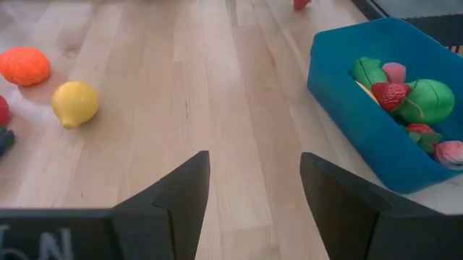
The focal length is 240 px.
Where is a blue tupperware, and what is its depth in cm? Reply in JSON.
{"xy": [362, 108], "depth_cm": 22.2}
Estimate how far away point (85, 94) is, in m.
0.256
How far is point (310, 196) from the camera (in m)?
0.095
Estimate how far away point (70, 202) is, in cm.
21.8
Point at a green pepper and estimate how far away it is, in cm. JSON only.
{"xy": [427, 100], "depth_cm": 23.4}
